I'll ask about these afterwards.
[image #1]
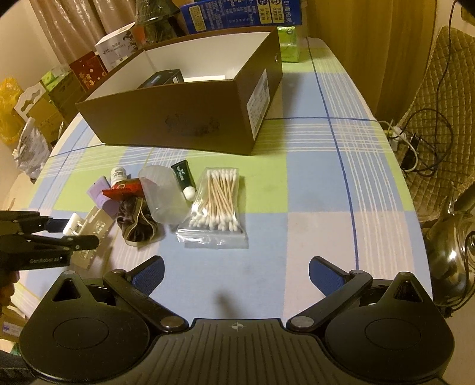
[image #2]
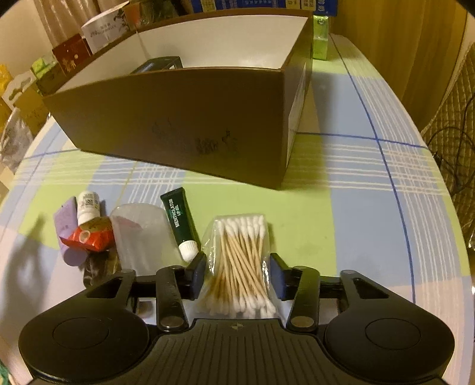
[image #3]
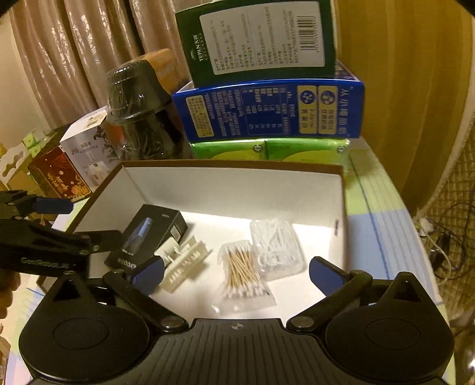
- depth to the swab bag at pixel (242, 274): 27.4 cm
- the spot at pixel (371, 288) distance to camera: 7.5 cm
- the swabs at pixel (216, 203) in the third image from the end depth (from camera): 24.9 cm
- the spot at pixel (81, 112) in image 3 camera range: 122.9 cm
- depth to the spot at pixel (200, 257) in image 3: 30.8 cm
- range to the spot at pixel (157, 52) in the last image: 31.1 cm
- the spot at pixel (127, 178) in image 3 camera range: 35.6 cm
